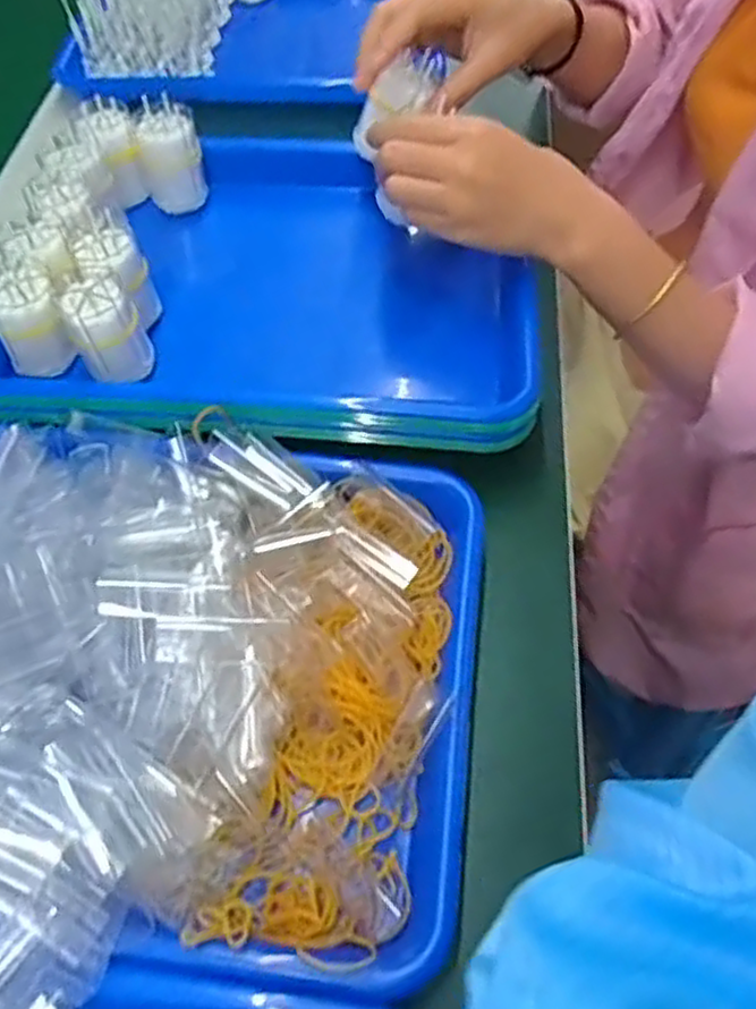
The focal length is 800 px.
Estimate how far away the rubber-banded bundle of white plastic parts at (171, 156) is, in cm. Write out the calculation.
Endpoints: (162, 97), (184, 215)
True size ≈ 8.3 cm
Size in the image = √((184 - 162)² + (215 - 97)²) = 120 px
Distance = focal length · true size / size in the image = 800 · 8.3 / 120 = 55.3 cm
